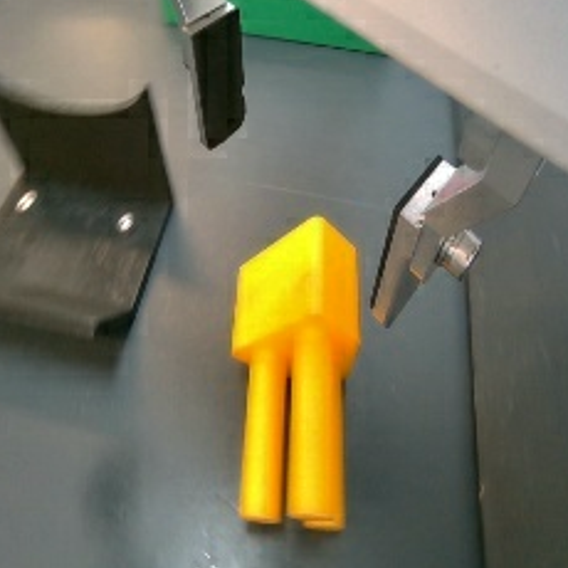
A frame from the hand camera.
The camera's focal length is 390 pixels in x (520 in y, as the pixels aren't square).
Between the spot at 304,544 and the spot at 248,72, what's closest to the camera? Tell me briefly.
The spot at 304,544, I think.
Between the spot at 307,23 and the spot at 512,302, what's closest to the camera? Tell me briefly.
The spot at 512,302, I think.
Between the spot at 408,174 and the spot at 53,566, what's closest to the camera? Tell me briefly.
The spot at 53,566, I think.
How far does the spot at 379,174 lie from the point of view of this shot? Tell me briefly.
The spot at 379,174 sits about 29.9 centimeters away.
